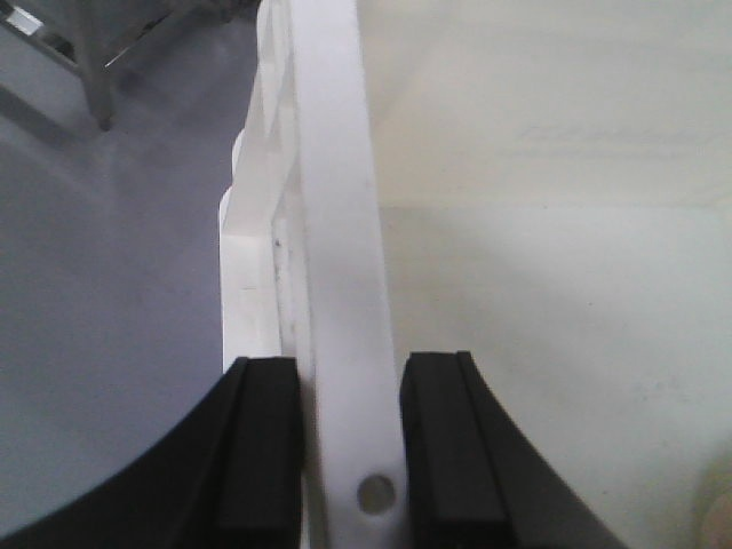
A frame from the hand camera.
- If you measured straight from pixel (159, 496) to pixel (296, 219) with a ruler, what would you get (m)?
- Best guess: 0.067 metres.
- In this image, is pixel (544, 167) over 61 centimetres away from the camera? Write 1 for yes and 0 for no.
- 0
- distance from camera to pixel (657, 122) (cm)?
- Close to 30.6 centimetres.
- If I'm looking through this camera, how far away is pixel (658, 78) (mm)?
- About 264 millimetres from the camera.
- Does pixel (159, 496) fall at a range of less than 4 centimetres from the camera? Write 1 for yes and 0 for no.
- 0
